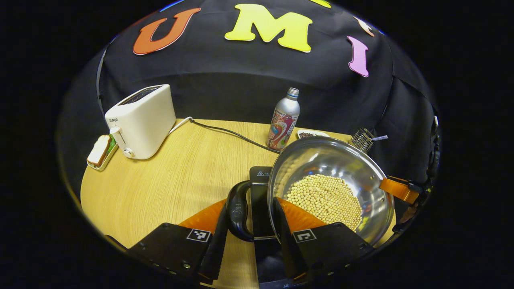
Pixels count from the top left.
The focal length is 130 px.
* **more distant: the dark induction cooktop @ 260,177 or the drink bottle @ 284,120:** drink bottle
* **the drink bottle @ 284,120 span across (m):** 0.056
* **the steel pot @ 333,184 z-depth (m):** 0.215
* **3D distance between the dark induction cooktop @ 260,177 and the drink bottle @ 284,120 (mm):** 151
